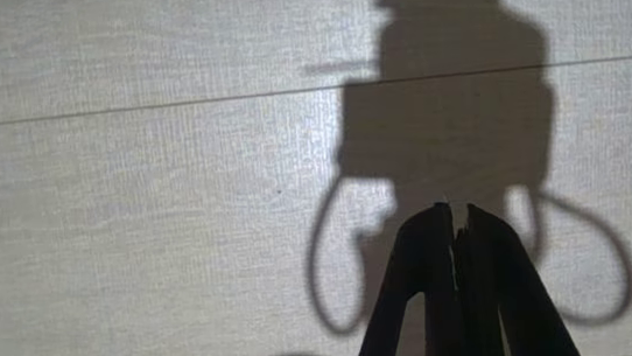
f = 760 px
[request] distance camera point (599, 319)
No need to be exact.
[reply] 48 cm
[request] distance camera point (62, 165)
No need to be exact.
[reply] 51 cm
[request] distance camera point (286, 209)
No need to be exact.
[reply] 50 cm
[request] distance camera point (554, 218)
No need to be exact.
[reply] 48 cm
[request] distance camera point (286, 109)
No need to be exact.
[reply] 49 cm
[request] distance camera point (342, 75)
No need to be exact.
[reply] 48 cm
